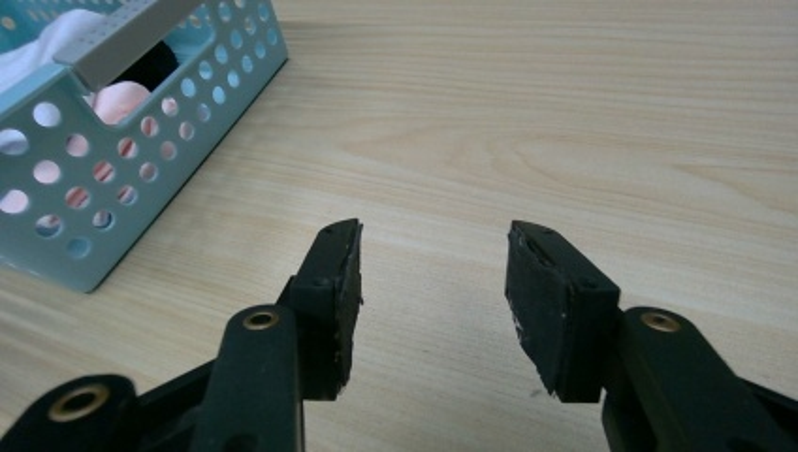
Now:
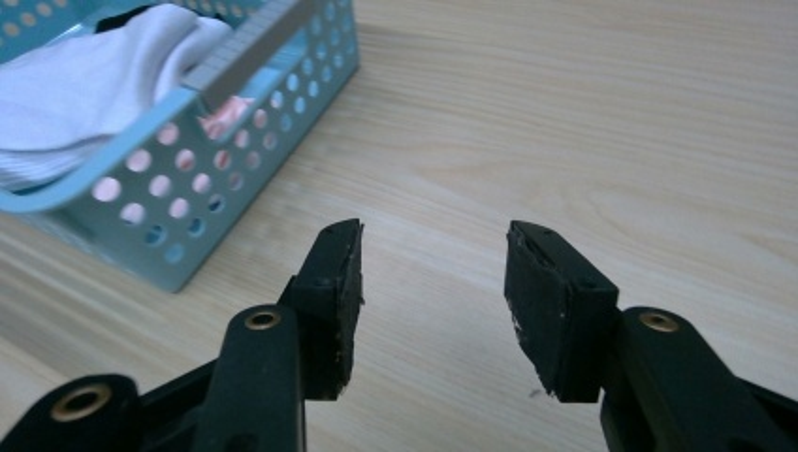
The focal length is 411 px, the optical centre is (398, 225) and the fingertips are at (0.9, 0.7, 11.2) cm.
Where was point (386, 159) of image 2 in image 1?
[312, 139]
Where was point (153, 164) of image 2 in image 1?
[32, 148]
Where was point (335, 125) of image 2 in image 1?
[263, 114]
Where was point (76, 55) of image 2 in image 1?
out of view
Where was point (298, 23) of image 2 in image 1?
[196, 2]
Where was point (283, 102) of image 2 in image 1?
[196, 91]
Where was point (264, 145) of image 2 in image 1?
[180, 136]
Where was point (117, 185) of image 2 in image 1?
out of view
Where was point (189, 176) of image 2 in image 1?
[85, 163]
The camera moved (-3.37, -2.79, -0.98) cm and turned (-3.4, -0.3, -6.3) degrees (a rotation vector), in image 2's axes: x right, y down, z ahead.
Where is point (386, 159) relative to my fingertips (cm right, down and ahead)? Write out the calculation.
In image 1: (312, 139)
Lens distortion: small
Without the rotation = (312, 139) rotated by (3.4, 0.3, 6.3) degrees = (324, 104)
Shift in x = 324 - 386 = -62 px
Pixels from centre = 324 - 398 = -74 px
Depth = (focal length · move right - pixels from centre · move ahead) / shift = (411 · (-3.37) - (-74) · (-0.98)) / (-62) = (-1385.07 - 72.52) / (-62) = -1457.59 / (-62) = 23.5 cm
Right of the camera = (x - centre x) · depth / focal length = (386 - 398) · 23.5 / 411 = -0.7 cm
Down from the camera = (y - centre y) · depth / focal length = (159 - 225) · 23.5 / 411 = -3.8 cm
Offset = (right, down, depth) - fingertips = (-0.7, -3.8, 23.5) - (0.9, 0.7, 11.2) = (-1.6, -4.5, 12.3) cm
Between the fingers? no
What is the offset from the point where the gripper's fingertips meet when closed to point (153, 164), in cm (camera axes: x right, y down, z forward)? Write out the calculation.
In image 1: (32, 148)
Lens distortion: small
Without the rotation = (32, 148) rotated by (3.4, 0.3, 6.3) degrees = (42, 83)
Shift in x = 42 - 153 = -111 px
Pixels from centre = 42 - 398 = -356 px
Depth = (focal length · move right - pixels from centre · move ahead) / shift = (411 · (-3.37) - (-356) · (-0.98)) / (-111) = (-1385.07 - 348.88) / (-111) = -1733.95 / (-111) = 15.6 cm
Right of the camera = (x - centre x) · depth / focal length = (153 - 398) · 15.6 / 411 = -9.3 cm
Down from the camera = (y - centre y) · depth / focal length = (164 - 225) · 15.6 / 411 = -2.3 cm
Offset = (right, down, depth) - fingertips = (-9.3, -2.3, 15.6) - (0.9, 0.7, 11.2) = (-10.2, -3.0, 4.4) cm
Between the fingers? no
